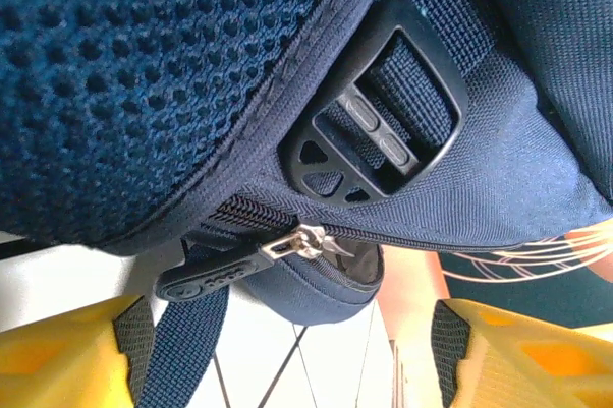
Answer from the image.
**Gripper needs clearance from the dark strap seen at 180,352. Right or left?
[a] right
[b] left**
a

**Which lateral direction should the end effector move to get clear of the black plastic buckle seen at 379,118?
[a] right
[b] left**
b

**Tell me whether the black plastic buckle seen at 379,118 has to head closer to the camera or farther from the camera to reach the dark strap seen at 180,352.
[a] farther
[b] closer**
a

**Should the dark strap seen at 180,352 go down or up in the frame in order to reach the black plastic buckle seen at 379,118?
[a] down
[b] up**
b

